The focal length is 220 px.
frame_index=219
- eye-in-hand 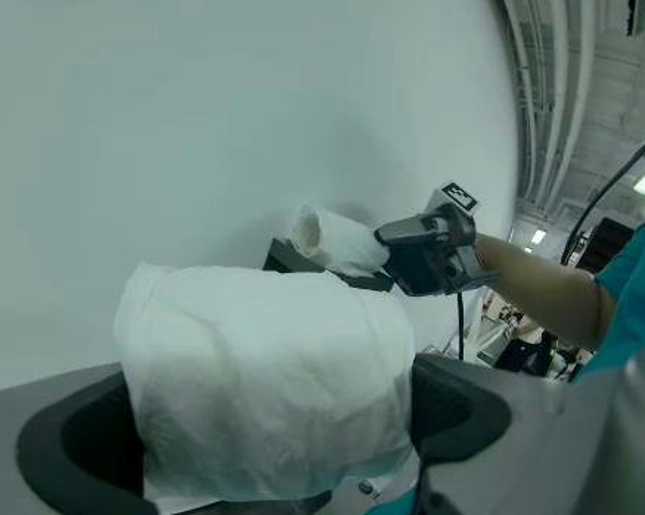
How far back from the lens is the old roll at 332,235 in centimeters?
23

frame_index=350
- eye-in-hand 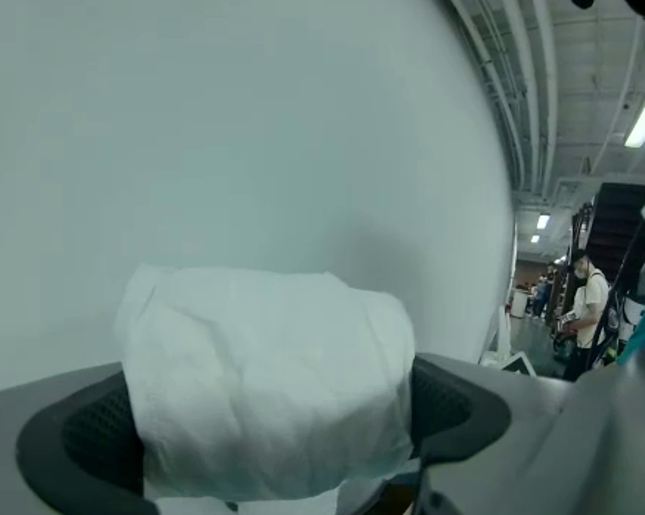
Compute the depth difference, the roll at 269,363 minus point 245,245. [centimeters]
-13

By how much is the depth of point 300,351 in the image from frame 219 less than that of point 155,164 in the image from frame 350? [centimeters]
5

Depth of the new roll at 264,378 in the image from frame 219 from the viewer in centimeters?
7

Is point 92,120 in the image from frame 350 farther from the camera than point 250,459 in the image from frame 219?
Yes

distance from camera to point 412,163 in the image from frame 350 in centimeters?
38

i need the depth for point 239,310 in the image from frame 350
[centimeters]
7

